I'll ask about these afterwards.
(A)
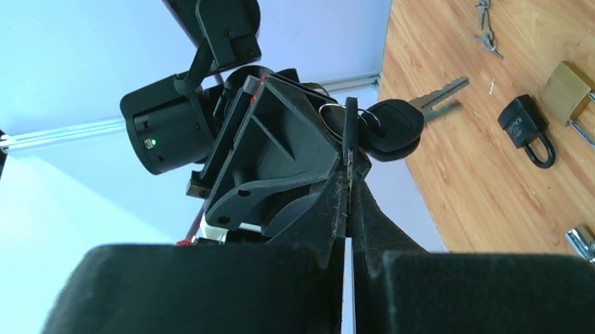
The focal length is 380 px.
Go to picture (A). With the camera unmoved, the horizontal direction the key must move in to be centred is left.
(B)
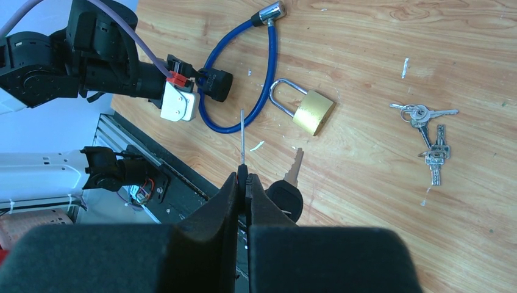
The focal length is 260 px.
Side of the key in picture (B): right.
